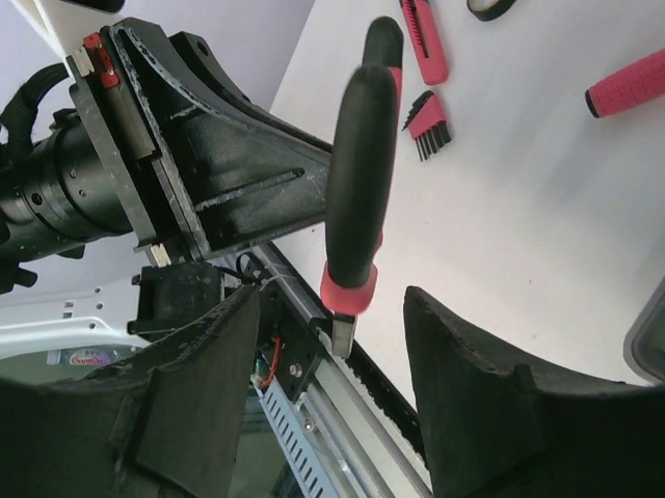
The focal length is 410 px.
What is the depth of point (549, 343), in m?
0.24
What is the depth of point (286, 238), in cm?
49.9
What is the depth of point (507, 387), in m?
0.06
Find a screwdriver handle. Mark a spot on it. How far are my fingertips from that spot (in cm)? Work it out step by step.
Where the fingertips would meet: at (330, 294), depth ≈ 14.9 cm
Screwdriver handle: at (636, 83), depth ≈ 21.8 cm
Ahead = object depth - fingertip depth = 21.8 - 14.9 = 6.9 cm
Right of the fingertips ≈ 16.5 cm
Down from the fingertips ≈ -10.6 cm
Total distance = sqrt(ahead^2 + right^2 + down^2) = sqrt(6.9^2 + 16.5^2 + (-10.6)^2) = 20.8 cm
